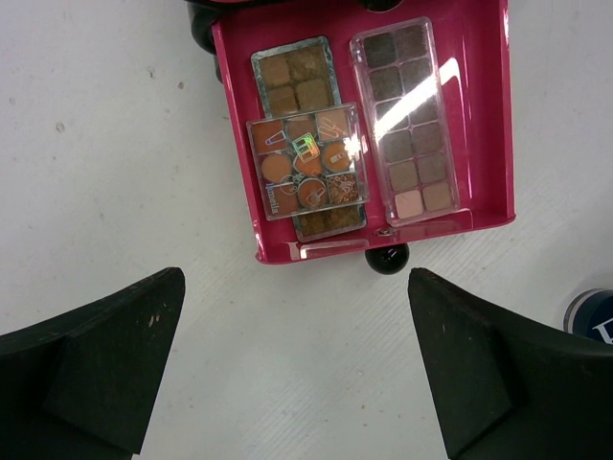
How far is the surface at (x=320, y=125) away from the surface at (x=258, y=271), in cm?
approx 13.5 cm

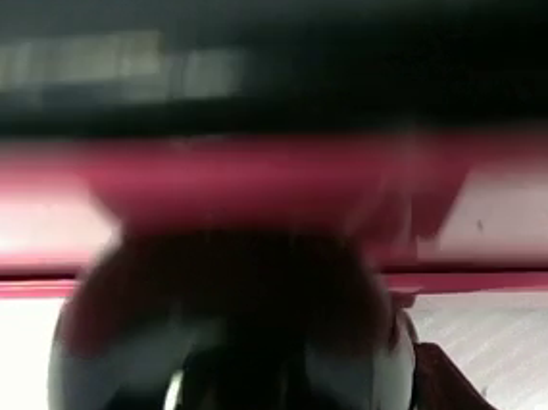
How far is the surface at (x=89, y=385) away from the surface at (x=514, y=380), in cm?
approx 14.8 cm

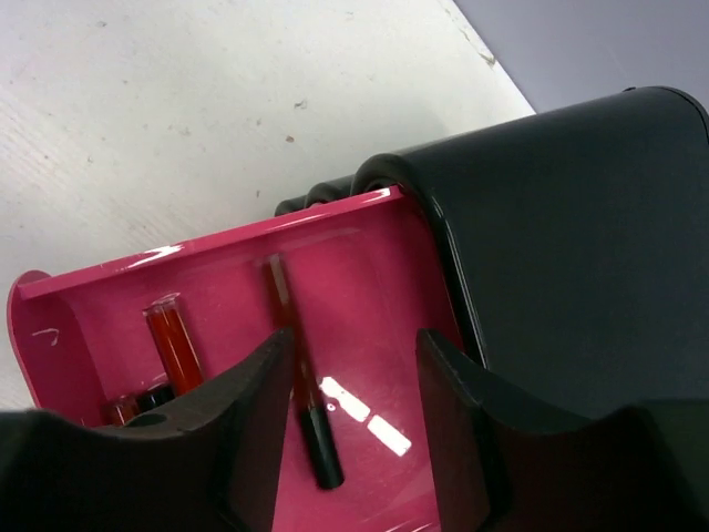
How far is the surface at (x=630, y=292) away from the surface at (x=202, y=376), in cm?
approx 18.9 cm

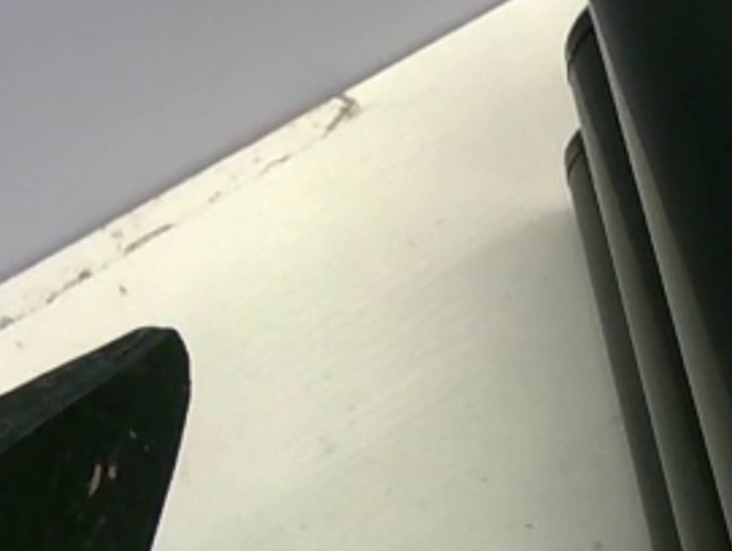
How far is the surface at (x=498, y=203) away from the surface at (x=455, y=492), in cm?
approx 10.5 cm

